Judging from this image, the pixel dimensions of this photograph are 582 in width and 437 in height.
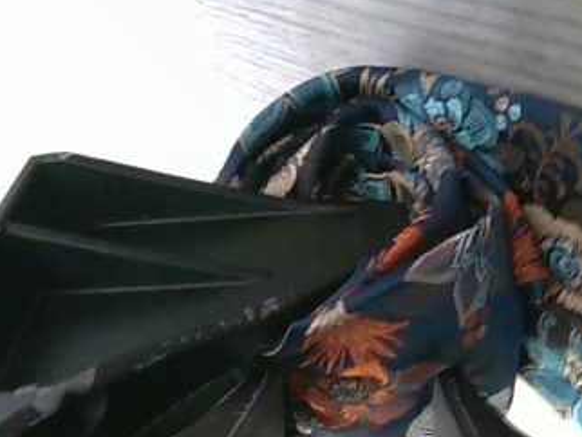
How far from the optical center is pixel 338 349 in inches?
5.00

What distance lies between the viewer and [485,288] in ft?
0.42

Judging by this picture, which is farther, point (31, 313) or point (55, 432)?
point (31, 313)

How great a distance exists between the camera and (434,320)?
0.410 feet

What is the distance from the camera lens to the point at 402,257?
12.6cm

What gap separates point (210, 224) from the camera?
0.506ft

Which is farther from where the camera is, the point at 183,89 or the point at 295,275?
the point at 183,89

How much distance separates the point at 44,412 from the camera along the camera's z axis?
10.6 cm

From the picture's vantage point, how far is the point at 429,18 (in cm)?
14.6

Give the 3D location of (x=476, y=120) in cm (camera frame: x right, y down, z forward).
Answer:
(3.6, -1.9, 13.8)

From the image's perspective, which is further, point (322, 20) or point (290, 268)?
point (322, 20)

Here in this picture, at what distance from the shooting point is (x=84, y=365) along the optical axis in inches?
4.94

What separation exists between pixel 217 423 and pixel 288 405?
0.04 meters

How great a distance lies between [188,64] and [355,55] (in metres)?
0.12

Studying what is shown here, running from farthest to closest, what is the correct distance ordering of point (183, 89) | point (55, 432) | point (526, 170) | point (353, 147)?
point (183, 89) → point (353, 147) → point (526, 170) → point (55, 432)

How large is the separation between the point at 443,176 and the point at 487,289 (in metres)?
0.02

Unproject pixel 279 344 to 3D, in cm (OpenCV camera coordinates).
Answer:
(-0.2, 2.4, 13.3)

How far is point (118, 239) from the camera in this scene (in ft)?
0.51

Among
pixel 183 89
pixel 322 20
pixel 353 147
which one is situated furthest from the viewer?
pixel 183 89

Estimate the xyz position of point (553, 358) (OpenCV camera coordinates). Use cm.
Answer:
(5.5, 2.9, 14.2)

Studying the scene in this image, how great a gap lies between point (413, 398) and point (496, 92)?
0.06 metres

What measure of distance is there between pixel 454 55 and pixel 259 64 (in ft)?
0.31
